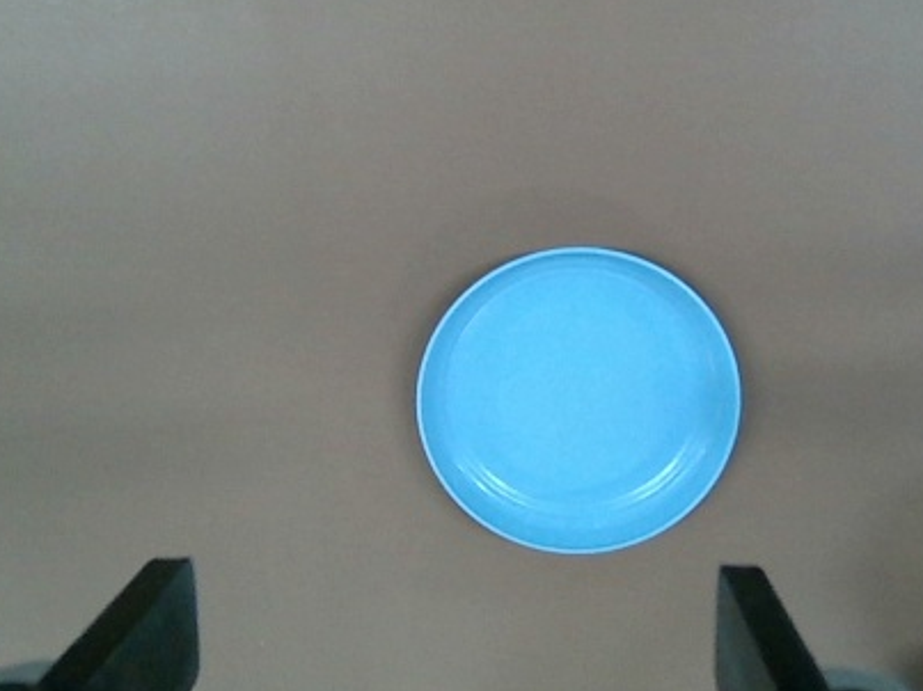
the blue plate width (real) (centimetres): 19.9
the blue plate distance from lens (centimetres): 55.8
